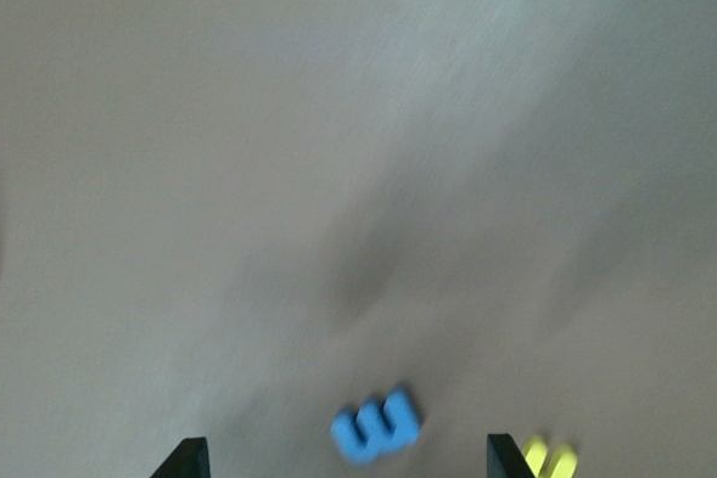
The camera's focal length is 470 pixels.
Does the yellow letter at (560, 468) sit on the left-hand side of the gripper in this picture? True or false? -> False.
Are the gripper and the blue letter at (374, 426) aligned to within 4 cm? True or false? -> True.
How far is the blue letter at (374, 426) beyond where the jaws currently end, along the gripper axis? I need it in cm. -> About 4.9 cm, forward only.
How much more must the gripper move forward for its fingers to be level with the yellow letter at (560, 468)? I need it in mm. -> Something like 45 mm.
